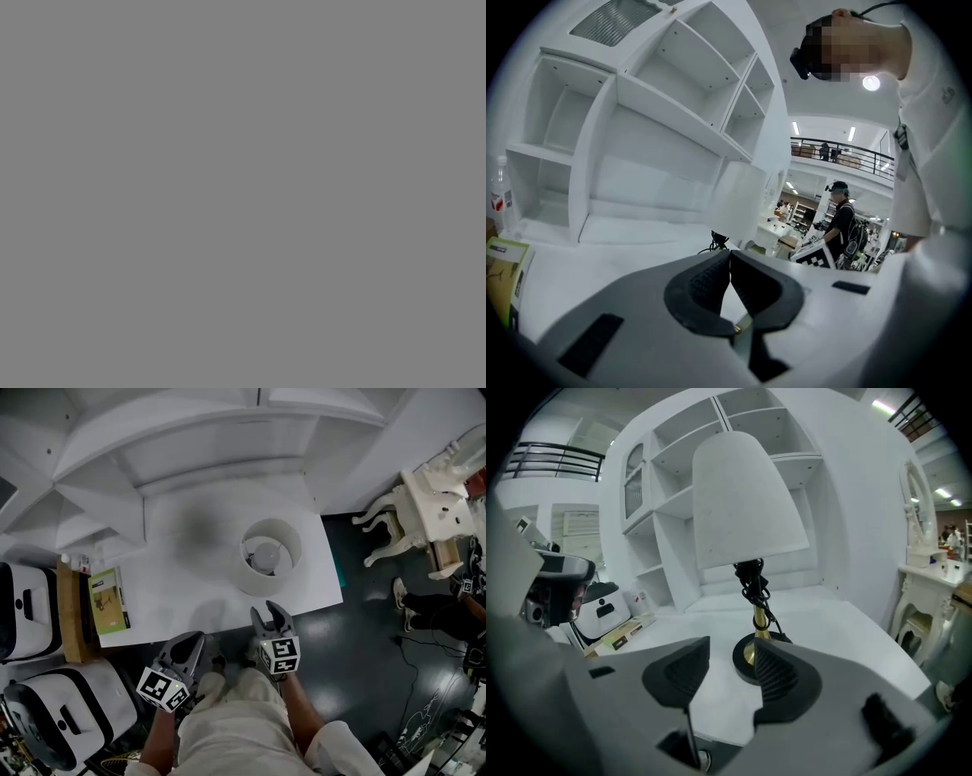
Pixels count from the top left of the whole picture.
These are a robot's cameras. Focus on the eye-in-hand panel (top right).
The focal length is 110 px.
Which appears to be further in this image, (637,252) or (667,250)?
(667,250)

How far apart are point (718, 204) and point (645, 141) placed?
49.8 centimetres

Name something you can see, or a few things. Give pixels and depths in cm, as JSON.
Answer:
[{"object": "lamp shade", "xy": [740, 201], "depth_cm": 25.4}]

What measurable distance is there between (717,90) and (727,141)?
353 mm

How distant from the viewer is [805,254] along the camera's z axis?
162 millimetres

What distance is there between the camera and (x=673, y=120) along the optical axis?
404 mm

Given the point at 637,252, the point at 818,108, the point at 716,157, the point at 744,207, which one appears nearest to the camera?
the point at 744,207

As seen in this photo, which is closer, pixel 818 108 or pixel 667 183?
pixel 667 183

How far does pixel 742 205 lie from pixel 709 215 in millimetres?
82

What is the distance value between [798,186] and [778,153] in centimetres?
334.9

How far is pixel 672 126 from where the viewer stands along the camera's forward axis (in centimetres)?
47.5

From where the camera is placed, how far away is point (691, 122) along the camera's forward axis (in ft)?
1.30

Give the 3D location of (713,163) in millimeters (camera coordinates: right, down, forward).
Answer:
(-109, -216, 781)

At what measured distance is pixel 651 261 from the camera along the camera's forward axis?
1.028ft

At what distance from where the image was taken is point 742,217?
25.4 centimetres

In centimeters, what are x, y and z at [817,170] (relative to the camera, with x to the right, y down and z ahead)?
(305.0, -80.6, 335.1)

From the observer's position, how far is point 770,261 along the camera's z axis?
2.99 inches

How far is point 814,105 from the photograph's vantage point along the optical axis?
3.33 meters
